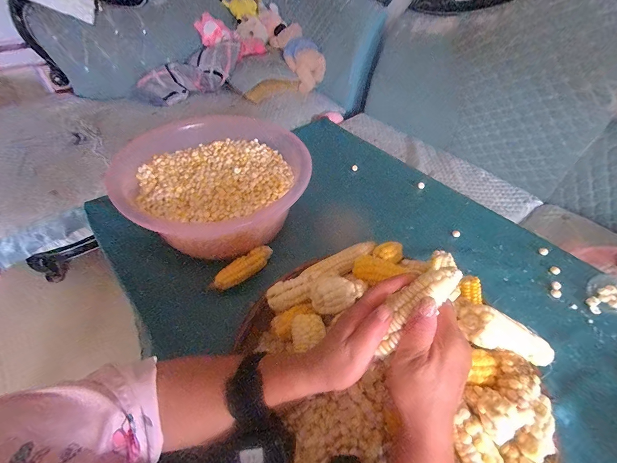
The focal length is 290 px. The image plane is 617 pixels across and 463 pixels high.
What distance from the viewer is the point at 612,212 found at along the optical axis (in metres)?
1.01

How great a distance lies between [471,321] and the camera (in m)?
0.33

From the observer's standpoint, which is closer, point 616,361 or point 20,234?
point 616,361

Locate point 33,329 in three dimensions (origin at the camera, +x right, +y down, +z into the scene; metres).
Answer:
(-1.277, 0.454, 1.353)

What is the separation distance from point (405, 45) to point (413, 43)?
1.79 inches

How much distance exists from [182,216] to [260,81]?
4.376 feet

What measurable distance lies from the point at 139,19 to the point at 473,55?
1.54m

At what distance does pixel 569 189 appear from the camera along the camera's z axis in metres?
1.07

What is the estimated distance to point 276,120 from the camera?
1533mm

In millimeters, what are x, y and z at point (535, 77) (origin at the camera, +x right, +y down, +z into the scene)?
(797, -538, 1019)

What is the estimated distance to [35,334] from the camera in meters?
1.36

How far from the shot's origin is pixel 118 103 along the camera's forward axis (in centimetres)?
133.6

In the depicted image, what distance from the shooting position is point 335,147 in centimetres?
76.7

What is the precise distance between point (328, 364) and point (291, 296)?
0.14 m

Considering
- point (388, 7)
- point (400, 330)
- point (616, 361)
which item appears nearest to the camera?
point (400, 330)

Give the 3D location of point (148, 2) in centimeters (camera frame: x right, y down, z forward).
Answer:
(-81.0, -115.6, 147.1)

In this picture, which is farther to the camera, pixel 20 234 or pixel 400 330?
pixel 20 234

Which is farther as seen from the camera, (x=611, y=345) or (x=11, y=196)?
(x=11, y=196)

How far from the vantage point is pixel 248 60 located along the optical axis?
5.055 ft

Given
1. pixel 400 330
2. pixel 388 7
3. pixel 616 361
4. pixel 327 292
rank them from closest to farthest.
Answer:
pixel 400 330, pixel 327 292, pixel 616 361, pixel 388 7

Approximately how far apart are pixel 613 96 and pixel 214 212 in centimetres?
123.8

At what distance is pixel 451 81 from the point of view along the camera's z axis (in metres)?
1.27

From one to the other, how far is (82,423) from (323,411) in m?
0.22
